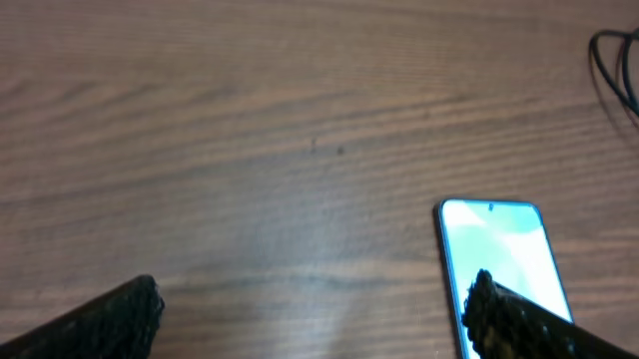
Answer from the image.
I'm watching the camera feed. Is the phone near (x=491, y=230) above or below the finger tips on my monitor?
above
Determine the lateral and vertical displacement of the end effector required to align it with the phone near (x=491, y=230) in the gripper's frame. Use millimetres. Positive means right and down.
110, 47
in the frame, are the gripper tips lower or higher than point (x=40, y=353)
higher
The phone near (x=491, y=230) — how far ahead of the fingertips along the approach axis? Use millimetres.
100
